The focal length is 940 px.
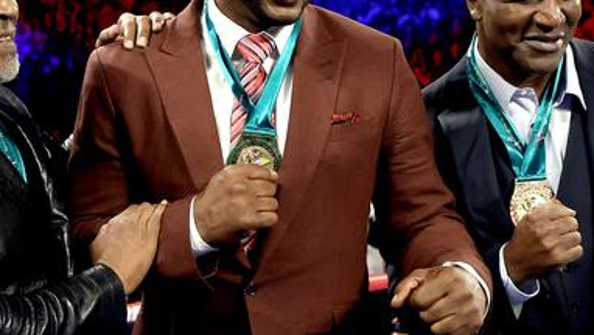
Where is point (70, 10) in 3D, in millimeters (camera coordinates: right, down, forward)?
(-1978, -1372, 8148)

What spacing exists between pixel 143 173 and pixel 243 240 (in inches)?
7.3

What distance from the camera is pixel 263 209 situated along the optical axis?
1.25m

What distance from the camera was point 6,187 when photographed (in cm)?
132

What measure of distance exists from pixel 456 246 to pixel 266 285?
286 mm

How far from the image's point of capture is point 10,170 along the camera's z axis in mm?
1342

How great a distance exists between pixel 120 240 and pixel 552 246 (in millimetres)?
625

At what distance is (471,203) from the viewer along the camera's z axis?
157 centimetres

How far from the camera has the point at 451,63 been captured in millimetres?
9804

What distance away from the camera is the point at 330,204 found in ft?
4.65

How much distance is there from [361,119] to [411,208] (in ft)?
0.53

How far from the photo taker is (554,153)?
63.9 inches

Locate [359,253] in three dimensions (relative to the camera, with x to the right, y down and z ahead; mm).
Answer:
(96, 131, 1460)

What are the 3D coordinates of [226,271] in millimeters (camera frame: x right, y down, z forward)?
(-106, 155, 1415)

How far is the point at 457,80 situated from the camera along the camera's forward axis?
167 cm

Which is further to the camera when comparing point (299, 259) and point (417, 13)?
point (417, 13)

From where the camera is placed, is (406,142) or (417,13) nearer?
(406,142)

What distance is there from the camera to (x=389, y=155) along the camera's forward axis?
148 centimetres

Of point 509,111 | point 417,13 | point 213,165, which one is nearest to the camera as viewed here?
point 213,165

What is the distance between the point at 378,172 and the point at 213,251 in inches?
12.6

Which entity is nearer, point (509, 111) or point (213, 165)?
point (213, 165)

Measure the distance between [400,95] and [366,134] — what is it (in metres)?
0.09

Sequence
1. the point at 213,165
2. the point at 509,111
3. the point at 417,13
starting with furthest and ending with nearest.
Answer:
the point at 417,13
the point at 509,111
the point at 213,165
